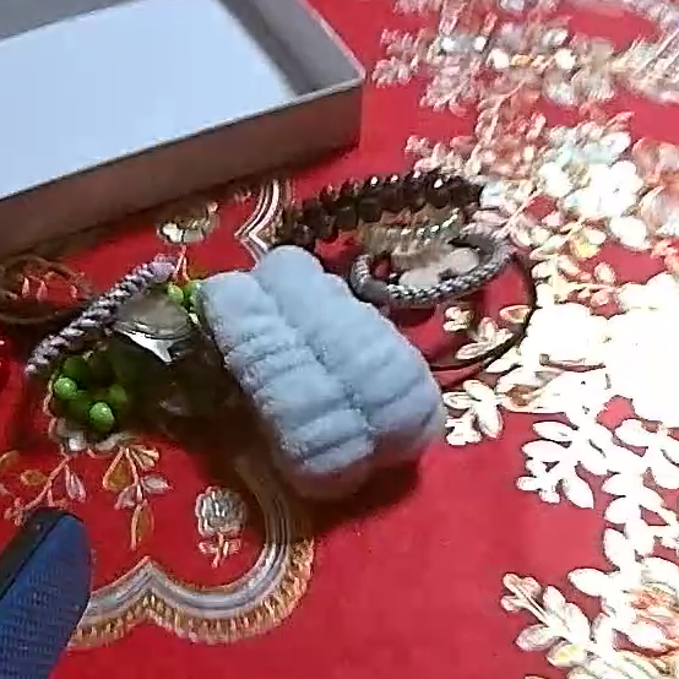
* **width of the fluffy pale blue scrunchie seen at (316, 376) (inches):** 2
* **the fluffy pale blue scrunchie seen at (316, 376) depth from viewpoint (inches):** 8
